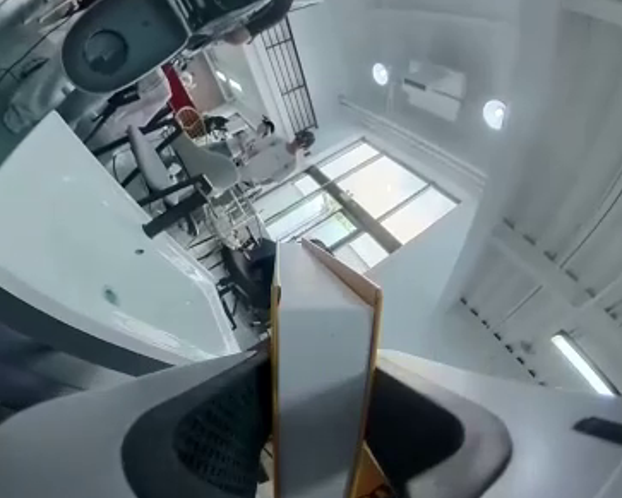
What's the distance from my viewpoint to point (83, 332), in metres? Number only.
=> 0.30
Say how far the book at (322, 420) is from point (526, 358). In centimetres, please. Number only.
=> 496
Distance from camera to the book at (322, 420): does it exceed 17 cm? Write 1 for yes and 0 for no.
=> 0
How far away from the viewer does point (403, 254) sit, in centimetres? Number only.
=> 476
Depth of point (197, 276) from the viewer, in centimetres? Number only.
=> 85
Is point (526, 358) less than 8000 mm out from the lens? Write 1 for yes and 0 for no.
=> 1
